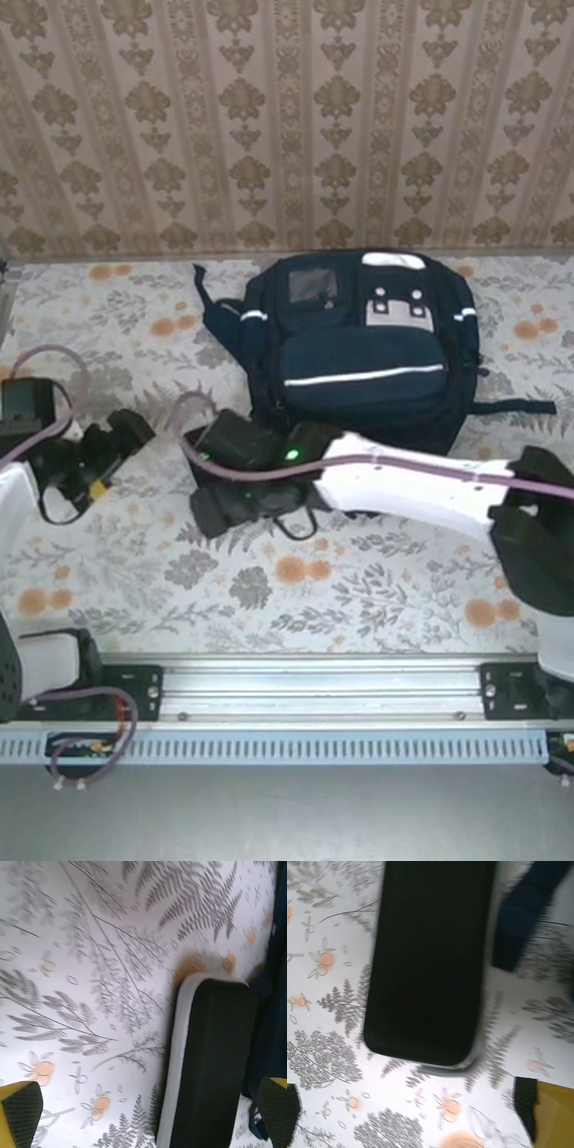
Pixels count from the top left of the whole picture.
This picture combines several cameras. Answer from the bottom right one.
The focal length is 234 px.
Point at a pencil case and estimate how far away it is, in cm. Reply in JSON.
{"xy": [427, 962], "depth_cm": 13.7}
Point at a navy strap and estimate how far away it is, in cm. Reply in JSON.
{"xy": [523, 915], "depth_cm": 15.3}
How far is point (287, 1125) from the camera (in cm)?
8.6
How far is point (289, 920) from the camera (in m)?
0.203
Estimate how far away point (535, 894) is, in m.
0.156
